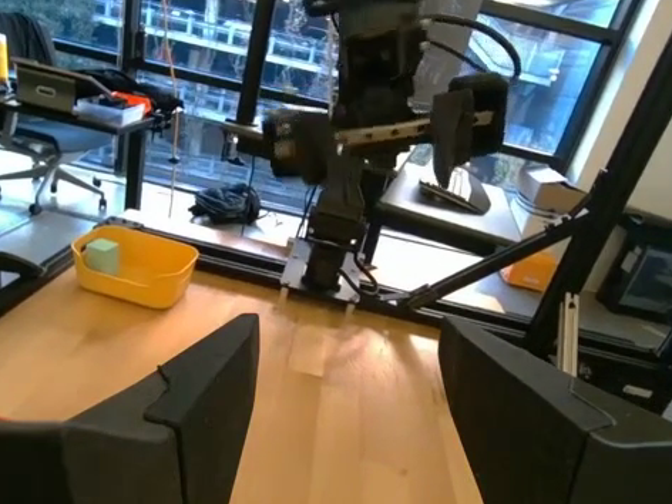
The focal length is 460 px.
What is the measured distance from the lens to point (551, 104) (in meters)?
3.208

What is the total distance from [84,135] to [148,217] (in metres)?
2.362

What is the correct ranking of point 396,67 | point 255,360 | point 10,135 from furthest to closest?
1. point 10,135
2. point 396,67
3. point 255,360

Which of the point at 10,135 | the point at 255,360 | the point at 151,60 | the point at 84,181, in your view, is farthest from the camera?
the point at 151,60

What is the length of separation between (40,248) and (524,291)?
2783 mm

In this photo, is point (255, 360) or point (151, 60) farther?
point (151, 60)

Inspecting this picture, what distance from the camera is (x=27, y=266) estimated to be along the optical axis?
1.817 feet

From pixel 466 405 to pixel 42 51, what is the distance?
10.952ft

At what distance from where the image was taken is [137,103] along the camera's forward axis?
1971 millimetres

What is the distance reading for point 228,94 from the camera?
3.263m

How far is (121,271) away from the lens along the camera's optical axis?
25.89 inches

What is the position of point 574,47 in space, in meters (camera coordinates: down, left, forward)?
(-1.327, -1.542, 3.073)

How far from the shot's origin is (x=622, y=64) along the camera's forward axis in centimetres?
286.3

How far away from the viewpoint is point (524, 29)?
305.3 centimetres

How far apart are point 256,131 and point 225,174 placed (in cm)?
240.4

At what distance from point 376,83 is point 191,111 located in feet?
10.623

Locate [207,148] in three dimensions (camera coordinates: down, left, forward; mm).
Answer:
(-766, 962, 3372)

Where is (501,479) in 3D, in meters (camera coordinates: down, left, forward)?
(0.039, -0.028, 0.079)

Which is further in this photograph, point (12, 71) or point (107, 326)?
point (12, 71)

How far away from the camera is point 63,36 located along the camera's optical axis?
3.146m

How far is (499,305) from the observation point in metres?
0.834

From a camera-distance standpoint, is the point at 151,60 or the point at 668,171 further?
the point at 151,60

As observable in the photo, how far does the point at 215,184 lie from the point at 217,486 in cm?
351.6
